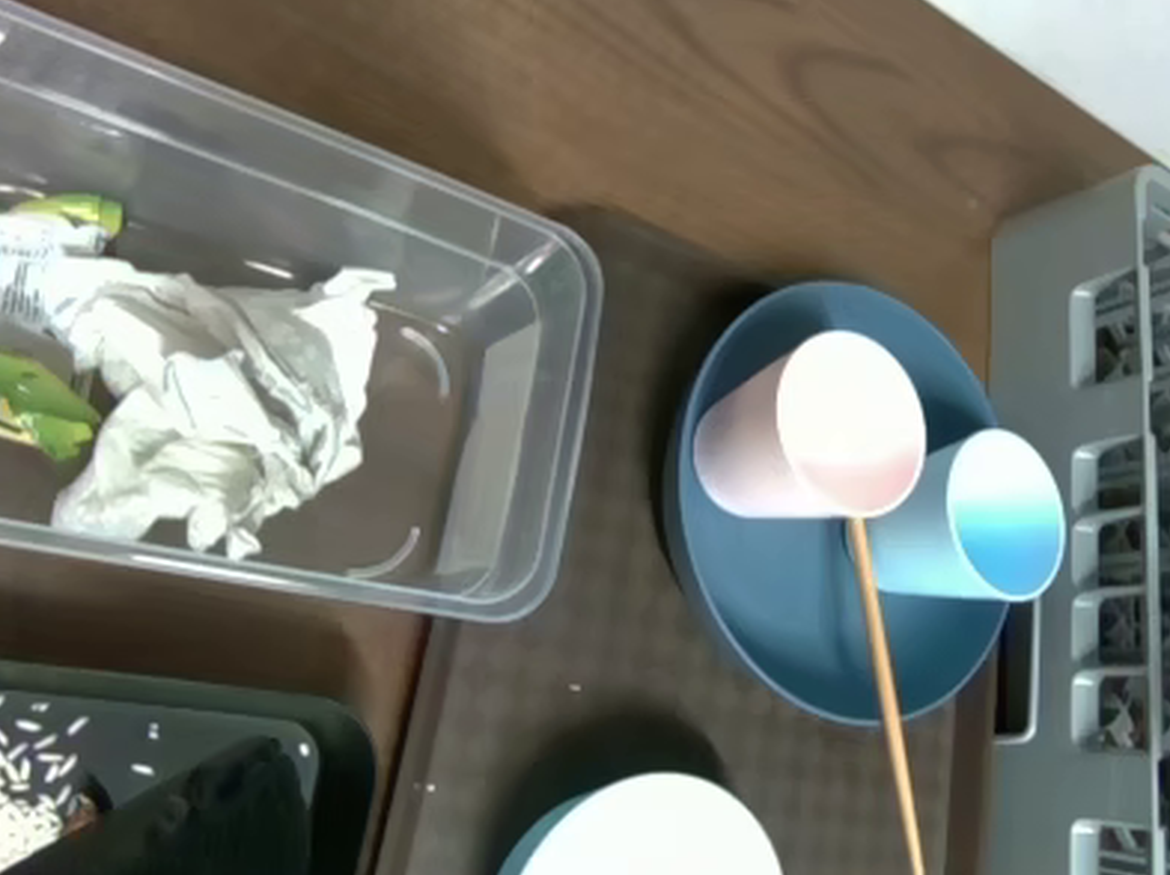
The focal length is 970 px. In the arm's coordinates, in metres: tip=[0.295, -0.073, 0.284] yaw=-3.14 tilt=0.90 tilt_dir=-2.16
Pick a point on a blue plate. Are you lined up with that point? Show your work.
Blue plate: at (766, 575)
Spot straight below the gripper: (231, 710)
Error right in the picture ≈ 0.221 m
Error up in the picture ≈ 0.062 m
Picture right, in the arm's axes = (cos(yaw), sin(yaw)) = (cos(-3.14), sin(-3.14)) = (-1.000, -0.002)
Picture up, in the arm's axes = (-sin(yaw), cos(yaw)) = (0.002, -1.000)
Move = error right × picture right + error up × picture up = 0.221 × (-1.000, -0.002) + 0.062 × (0.002, -1.000) = (-0.221, -0.062) m
Target = tip + move = (0.295, -0.073) + (-0.221, -0.062) = (0.074, -0.135) m
Distance to move = √((-0.221)² + (-0.062)²) = 0.230 m
Lined up (within 0.02 m)? 0.230 ≥ 0.02, so no
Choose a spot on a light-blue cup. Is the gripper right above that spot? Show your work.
Light-blue cup: at (933, 549)
Spot straight below the gripper: (231, 710)
Error right in the picture ≈ 0.256 m
Error up in the picture ≈ 0.070 m
Picture right, in the arm's axes = (cos(yaw), sin(yaw)) = (cos(-3.14), sin(-3.14)) = (-1.000, -0.002)
Picture up, in the arm's axes = (-sin(yaw), cos(yaw)) = (0.002, -1.000)
Move = error right × picture right + error up × picture up = 0.256 × (-1.000, -0.002) + 0.070 × (0.002, -1.000) = (-0.256, -0.071) m
Target = tip + move = (0.295, -0.073) + (-0.256, -0.071) = (0.039, -0.144) m
Distance to move = √((-0.256)² + (-0.071)²) = 0.266 m
Lined up (within 0.02 m)? 0.266 ≥ 0.02, so no
